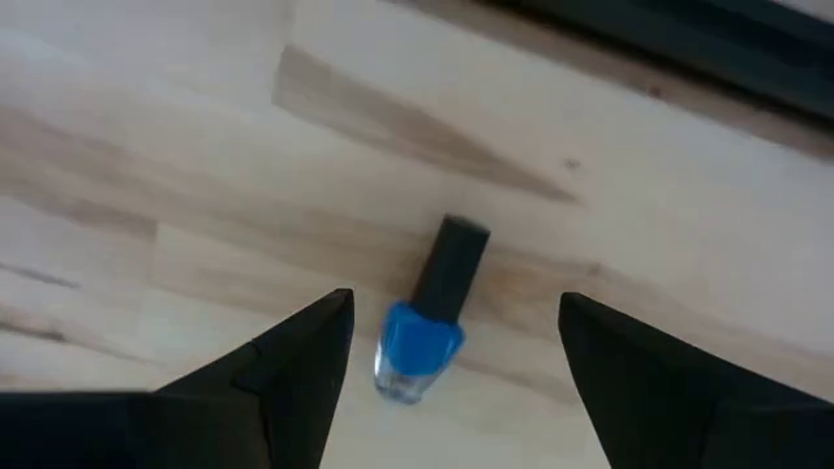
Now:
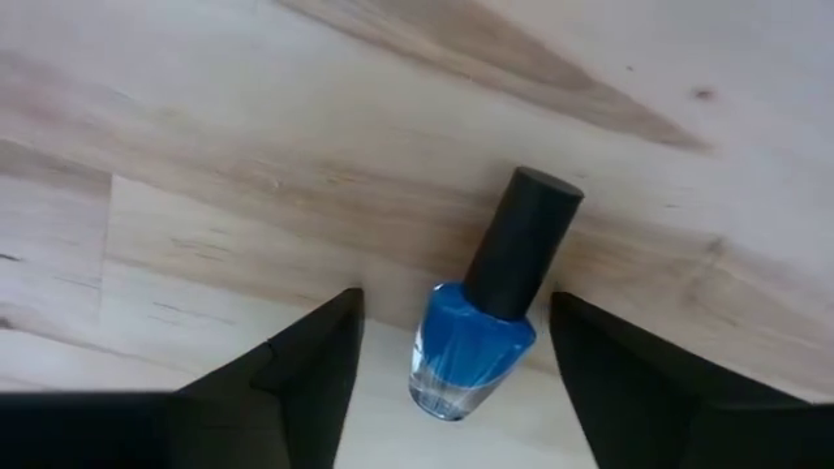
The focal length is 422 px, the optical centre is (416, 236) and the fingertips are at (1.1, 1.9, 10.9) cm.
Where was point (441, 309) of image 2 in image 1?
[398, 319]
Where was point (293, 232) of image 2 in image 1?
[288, 263]
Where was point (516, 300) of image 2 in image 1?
[450, 311]
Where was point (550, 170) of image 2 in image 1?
[469, 215]
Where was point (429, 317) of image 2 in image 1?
[388, 326]
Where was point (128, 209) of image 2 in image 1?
[168, 248]
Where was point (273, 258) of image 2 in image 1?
[272, 283]
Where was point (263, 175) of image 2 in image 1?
[269, 222]
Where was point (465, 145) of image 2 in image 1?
[409, 199]
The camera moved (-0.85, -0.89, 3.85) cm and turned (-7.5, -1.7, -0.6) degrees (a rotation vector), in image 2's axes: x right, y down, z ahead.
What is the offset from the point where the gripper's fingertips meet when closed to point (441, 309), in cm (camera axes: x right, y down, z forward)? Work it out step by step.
Match in image 1: (398, 319)
Lens distortion: small
Corrected for the turn = (398, 319) rotated by (7.5, 1.7, 0.6) degrees = (410, 263)
Disparity in y = 263 - 309 = -46 px
Pixels from centre = 263 - 236 = 27 px
Depth = (focal length * move down - pixels from centre * move ahead) / disparity = (422 * (-0.89) - 27 * 3.85) / (-46) = (-375.58 - 103.95) / (-46) = -479.53 / (-46) = 10.4 cm
Right of the camera = (x - centre x) * depth / focal length = (441 - 416) * 10.4 / 422 = 0.6 cm
Down from the camera = (y - centre y) * depth / focal length = (309 - 236) * 10.4 / 422 = 1.8 cm
Offset = (right, down, depth) - fingertips = (0.6, 1.8, 10.4) - (1.1, 1.9, 10.9) = (-0.5, -0.1, -0.5) cm
Between the fingers? yes
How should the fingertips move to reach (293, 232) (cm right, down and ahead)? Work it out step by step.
Match in image 1: (288, 263)
Lens distortion: small
Corrected for the turn = (288, 263) rotated by (7.5, 1.7, 0.6) degrees = (302, 206)
Disparity in y = 206 - 232 = -26 px
Pixels from centre = 206 - 236 = -30 px
Depth = (focal length * move down - pixels from centre * move ahead) / disparity = (422 * (-0.89) - (-30) * 3.85) / (-26) = (-375.58 - (-115.5)) / (-26) = -260.08 / (-26) = 10.0 cm
Right of the camera = (x - centre x) * depth / focal length = (293 - 416) * 10.0 / 422 = -2.9 cm
Down from the camera = (y - centre y) * depth / focal length = (232 - 236) * 10.0 / 422 = -0.1 cm
Offset = (right, down, depth) - fingertips = (-2.9, -0.1, 10.0) - (1.1, 1.9, 10.9) = (-4.0, -2.0, -0.9) cm
Between the fingers? no
